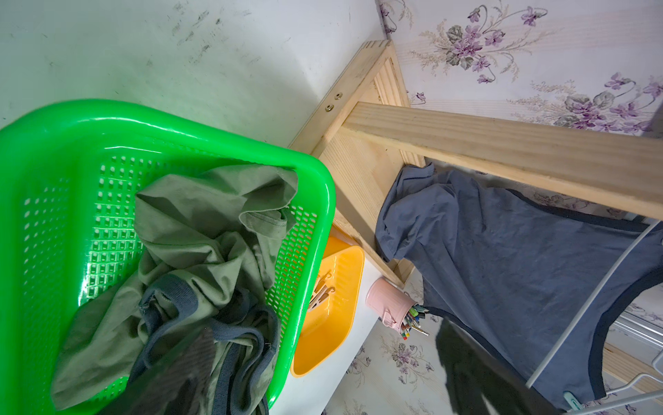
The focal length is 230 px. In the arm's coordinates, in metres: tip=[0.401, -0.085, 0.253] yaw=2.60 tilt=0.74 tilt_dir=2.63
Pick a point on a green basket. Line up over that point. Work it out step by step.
Green basket: pixel (86, 131)
Spot straight below the gripper: (186, 186)
Error right in the picture ~ -0.052 m
Error up in the picture ~ 0.065 m
Picture right, in the arm's axes = (cos(yaw), sin(yaw)) = (cos(2.60), sin(2.60)) = (-0.857, 0.516)
Picture up, in the arm's axes = (-sin(yaw), cos(yaw)) = (-0.516, -0.857)
Move = error right * picture right + error up * picture up = -0.052 * (-0.857, 0.516) + 0.065 * (-0.516, -0.857) = (0.011, -0.083) m
Target = tip + move = (0.401, -0.085) + (0.011, -0.083) = (0.412, -0.168) m
Distance to move = sqrt(0.011**2 + (-0.083)**2) = 0.084 m
Lined up before moving (within 0.02 m)? 0.084 >= 0.02, so no
